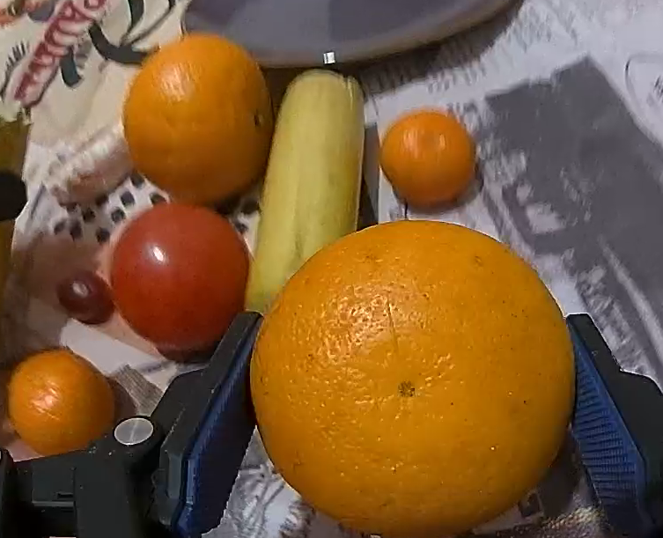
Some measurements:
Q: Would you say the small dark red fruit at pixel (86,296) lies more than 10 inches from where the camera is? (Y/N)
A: N.
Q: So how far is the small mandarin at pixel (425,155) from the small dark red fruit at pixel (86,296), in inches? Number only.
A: 5.5
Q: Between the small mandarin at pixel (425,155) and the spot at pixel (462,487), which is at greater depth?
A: small mandarin at pixel (425,155)
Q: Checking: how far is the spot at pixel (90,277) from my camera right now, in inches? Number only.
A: 8.0
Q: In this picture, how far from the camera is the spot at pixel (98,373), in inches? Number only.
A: 6.5
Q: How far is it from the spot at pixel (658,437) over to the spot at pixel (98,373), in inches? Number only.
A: 6.2
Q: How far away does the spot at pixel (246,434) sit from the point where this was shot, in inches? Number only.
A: 4.0
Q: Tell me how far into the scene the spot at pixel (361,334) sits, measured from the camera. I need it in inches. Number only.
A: 3.5
